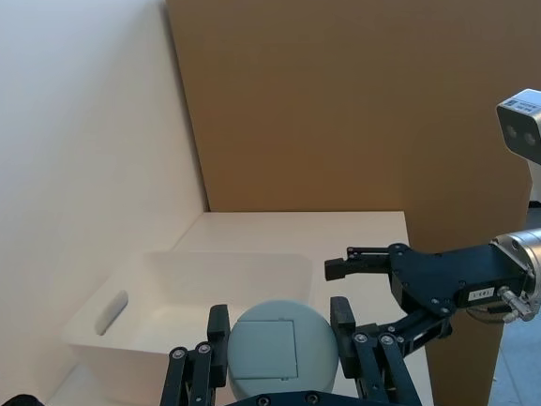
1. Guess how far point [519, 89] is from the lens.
66.4 cm.
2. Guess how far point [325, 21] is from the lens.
69.4 cm.
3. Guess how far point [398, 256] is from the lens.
32.5 cm.
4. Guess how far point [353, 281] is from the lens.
65.4 cm.
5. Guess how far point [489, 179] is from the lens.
75.4 cm.
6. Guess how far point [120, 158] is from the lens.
64.4 cm.
